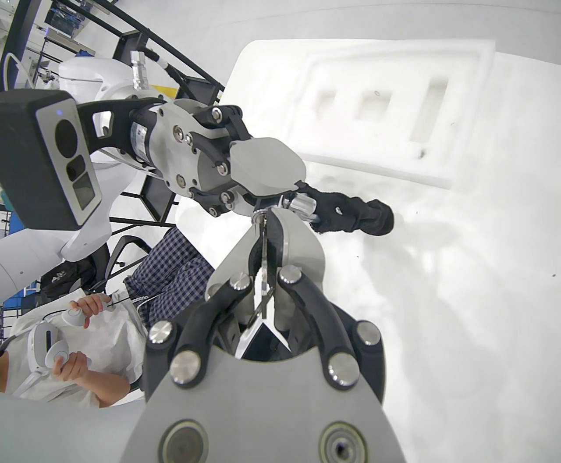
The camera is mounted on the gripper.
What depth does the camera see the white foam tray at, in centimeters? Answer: About 32.2 centimetres
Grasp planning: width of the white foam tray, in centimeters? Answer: About 21.7 centimetres
